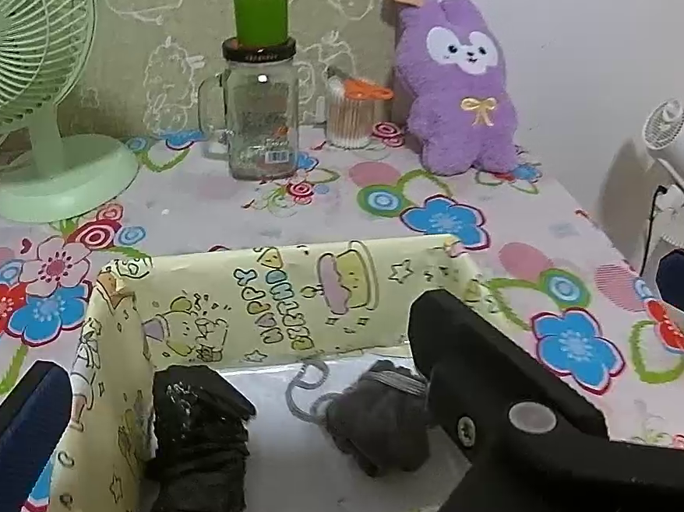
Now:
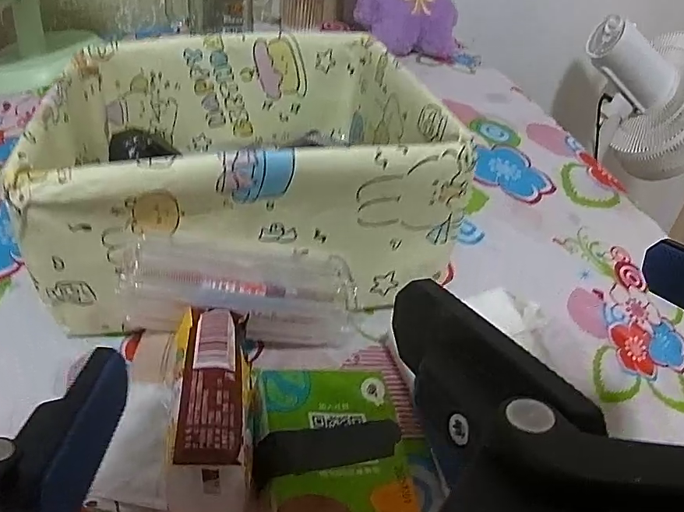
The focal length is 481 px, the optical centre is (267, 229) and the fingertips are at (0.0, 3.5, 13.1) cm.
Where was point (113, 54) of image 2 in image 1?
[148, 273]
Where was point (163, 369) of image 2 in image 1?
out of view
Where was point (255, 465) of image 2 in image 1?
out of view
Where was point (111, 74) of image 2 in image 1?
[148, 294]
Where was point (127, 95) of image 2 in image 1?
[167, 314]
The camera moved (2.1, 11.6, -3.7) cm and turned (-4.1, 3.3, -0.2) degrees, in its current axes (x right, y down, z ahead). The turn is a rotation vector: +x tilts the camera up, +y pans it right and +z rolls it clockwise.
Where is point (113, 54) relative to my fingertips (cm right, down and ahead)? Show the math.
Match in image 1: (148, 273)
Lens distortion: too large to triangulate
Depth by eye ≈ 27.9 cm
Right of the camera ≈ -9.8 cm
Down from the camera ≈ -11.1 cm
Offset = (right, down, depth) - fingertips = (-9.8, -11.1, 27.9) - (0.0, 3.5, 13.1) = (-9.8, -14.6, 14.8) cm
Would the fingertips close on that exact spot? no
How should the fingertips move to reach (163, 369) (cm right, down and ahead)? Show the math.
Match in image 1: out of view, so can't triangulate
Depth by eye ≈ 19.5 cm
Right of the camera ≈ -4.5 cm
Down from the camera ≈ 6.0 cm
Offset = (right, down, depth) - fingertips = (-4.5, 6.0, 19.5) - (0.0, 3.5, 13.1) = (-4.5, 2.5, 6.4) cm
Would the fingertips close on that exact spot? no
